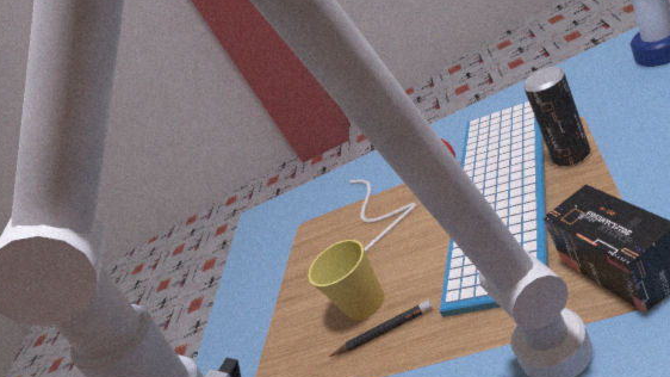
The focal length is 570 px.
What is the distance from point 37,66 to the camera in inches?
12.21

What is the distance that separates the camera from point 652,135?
74.2 cm

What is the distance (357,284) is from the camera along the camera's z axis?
72.0cm

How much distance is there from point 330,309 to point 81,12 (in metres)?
0.581

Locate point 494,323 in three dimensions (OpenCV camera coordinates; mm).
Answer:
(182, 154, 633)

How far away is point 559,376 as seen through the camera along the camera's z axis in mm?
525

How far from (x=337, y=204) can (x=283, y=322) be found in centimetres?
27.1

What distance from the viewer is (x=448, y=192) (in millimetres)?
431

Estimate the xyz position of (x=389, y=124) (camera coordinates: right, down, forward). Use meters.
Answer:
(0.038, -0.044, 0.398)

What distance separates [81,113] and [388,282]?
21.48 inches

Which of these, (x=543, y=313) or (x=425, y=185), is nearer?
(x=425, y=185)

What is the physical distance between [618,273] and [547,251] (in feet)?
0.433

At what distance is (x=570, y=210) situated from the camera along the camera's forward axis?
23.91 inches

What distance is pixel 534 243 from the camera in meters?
0.674

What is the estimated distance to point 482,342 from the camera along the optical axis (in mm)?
621

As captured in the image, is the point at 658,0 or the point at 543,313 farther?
the point at 658,0

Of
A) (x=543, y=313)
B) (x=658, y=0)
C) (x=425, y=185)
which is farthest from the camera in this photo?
(x=658, y=0)
